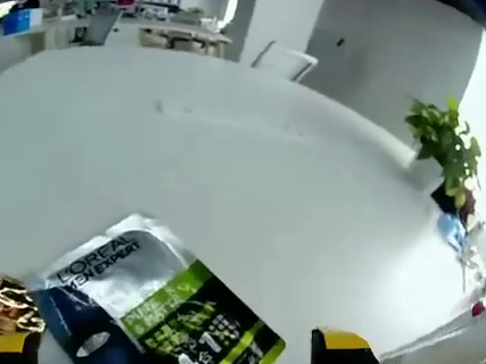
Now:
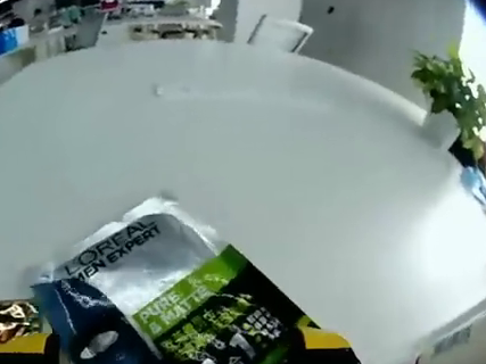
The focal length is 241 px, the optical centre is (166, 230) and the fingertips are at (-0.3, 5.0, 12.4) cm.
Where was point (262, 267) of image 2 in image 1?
[226, 281]
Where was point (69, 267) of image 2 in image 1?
[62, 276]
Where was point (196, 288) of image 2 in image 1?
[171, 296]
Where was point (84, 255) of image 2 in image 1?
[75, 265]
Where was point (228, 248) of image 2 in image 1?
[196, 262]
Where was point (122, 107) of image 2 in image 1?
[123, 119]
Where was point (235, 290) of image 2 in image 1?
[202, 298]
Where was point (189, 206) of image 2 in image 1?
[169, 222]
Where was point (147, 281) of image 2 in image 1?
[130, 289]
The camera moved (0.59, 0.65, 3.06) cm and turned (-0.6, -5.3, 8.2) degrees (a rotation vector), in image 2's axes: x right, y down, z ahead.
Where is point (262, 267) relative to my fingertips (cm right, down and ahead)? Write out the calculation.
In image 1: (226, 281)
Lens distortion: small
Corrected for the turn = (226, 281) rotated by (0.6, 5.3, -8.2) degrees = (257, 269)
Parallax in x = 257 − 262 = -5 px, too small to triangulate
Depth by eye ≈ 14.1 cm
Right of the camera ≈ 6.0 cm
Down from the camera ≈ 2.3 cm
From the fingertips = (right, down, depth) − fingertips = (6.0, 2.3, 14.1) − (-0.3, 5.0, 12.4) = (6.3, -2.7, 1.7) cm
Between the fingers? no
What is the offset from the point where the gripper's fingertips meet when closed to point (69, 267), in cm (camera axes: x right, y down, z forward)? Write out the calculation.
In image 1: (62, 276)
Lens distortion: small
Corrected for the turn = (62, 276) rotated by (0.6, 5.3, -8.2) degrees = (95, 284)
Parallax in x = 95 − 69 = 26 px
Pixels from centre = 95 − 166 = -71 px
Depth = (focal length × move right − pixels from centre × move ahead) / parallax = (241 × 0.59 − (-71) × 3.06) / 26 = (142.19 − (-217.26)) / 26 = 359.45 / 26 = 13.8 cm
Right of the camera ≈ -5.9 cm
Down from the camera ≈ 2.3 cm
From the fingertips = (right, down, depth) − fingertips = (-5.9, 2.3, 13.8) − (-0.3, 5.0, 12.4) = (-5.6, -2.7, 1.4) cm
Between the fingers? no
